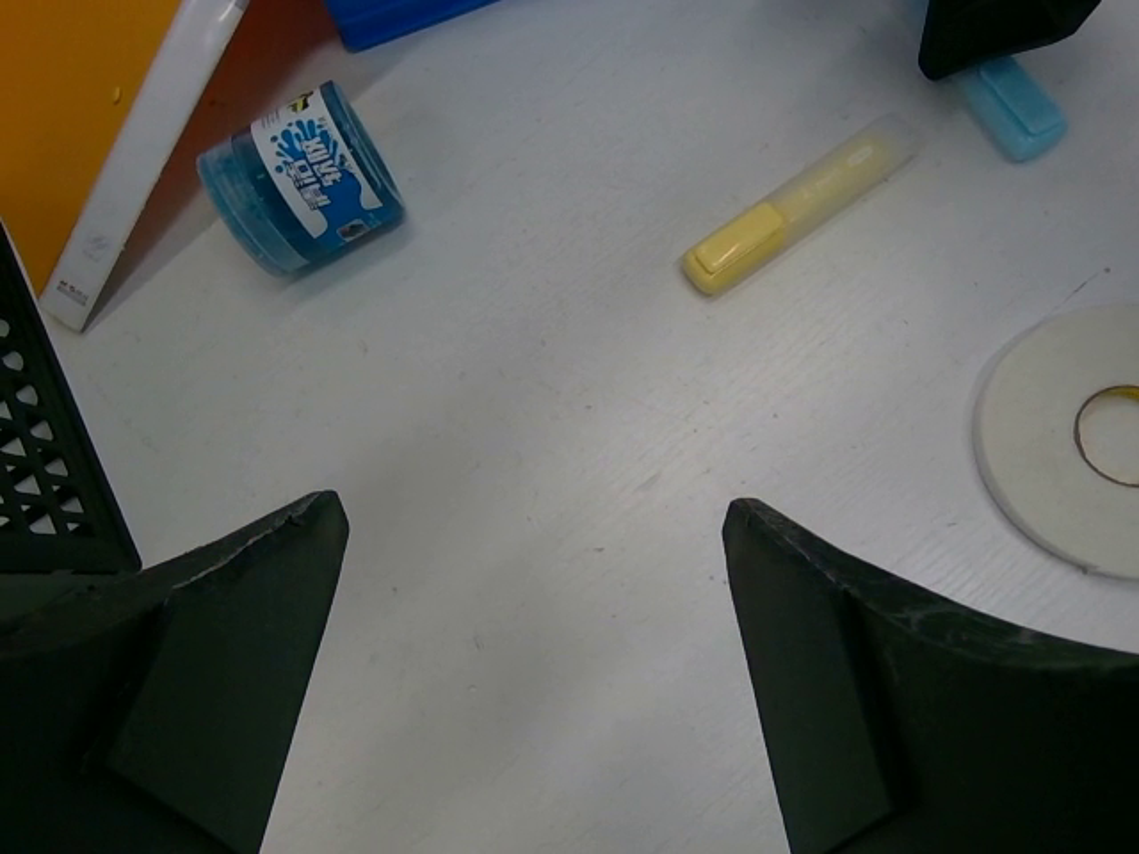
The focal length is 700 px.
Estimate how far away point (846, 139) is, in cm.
32.6
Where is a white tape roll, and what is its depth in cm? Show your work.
Pixel: (1077, 360)
Endpoints: (1056, 319), (1056, 554)
Size in the image = 554 - 319 = 235 px
Physical size ~ 9.7 cm
Depth = focal length * physical size / size in the image = 700 * 9.7 / 235 = 28.9 cm
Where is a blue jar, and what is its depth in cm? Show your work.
Pixel: (298, 185)
Endpoints: (230, 228), (373, 145)
Size in the image = sqrt((373 - 230)**2 + (228 - 145)**2) = 165 px
Physical size ~ 7.3 cm
Depth = focal length * physical size / size in the image = 700 * 7.3 / 165 = 31.0 cm
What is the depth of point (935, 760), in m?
0.067
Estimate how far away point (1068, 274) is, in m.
0.297
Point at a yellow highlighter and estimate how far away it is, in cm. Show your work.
Pixel: (883, 146)
Endpoints: (692, 280), (912, 128)
Size in the image = sqrt((912 - 692)**2 + (280 - 128)**2) = 267 px
Physical size ~ 12.8 cm
Depth = focal length * physical size / size in the image = 700 * 12.8 / 267 = 33.6 cm
